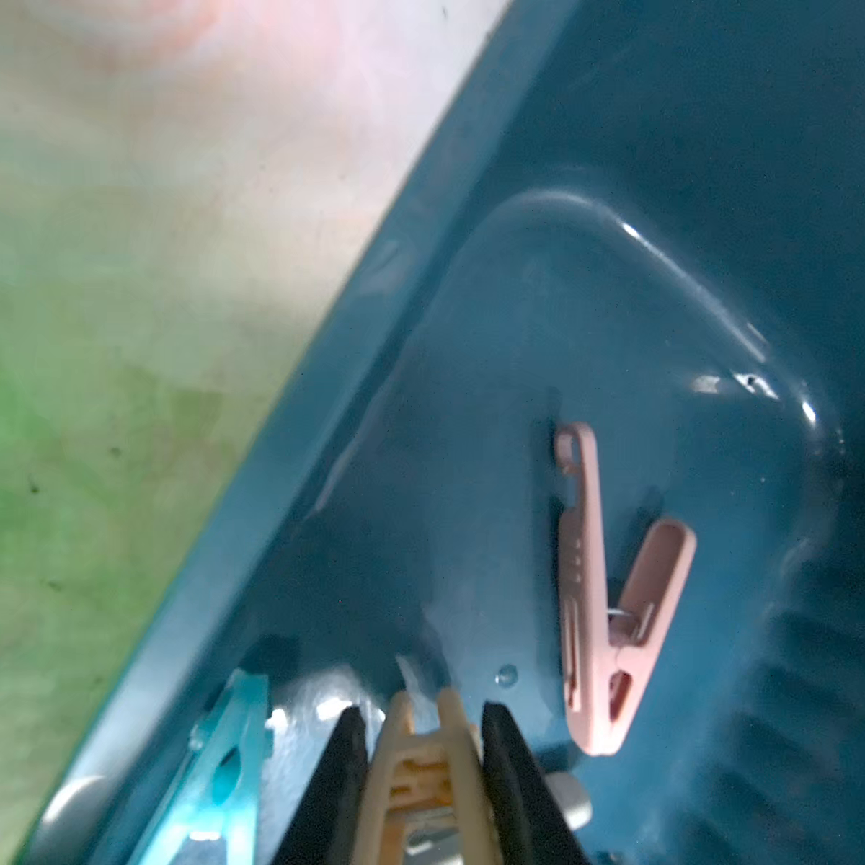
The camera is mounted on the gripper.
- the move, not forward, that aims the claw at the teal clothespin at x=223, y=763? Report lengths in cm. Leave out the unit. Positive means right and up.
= -4.0, -1.0
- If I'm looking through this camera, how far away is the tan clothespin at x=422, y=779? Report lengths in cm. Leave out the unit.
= 8.1
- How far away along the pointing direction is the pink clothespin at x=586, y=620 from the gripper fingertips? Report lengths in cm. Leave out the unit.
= 2.7
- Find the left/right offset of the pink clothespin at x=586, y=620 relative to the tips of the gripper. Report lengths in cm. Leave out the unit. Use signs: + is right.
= 4.2
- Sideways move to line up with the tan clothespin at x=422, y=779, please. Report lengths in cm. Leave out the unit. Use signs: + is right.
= 0.1
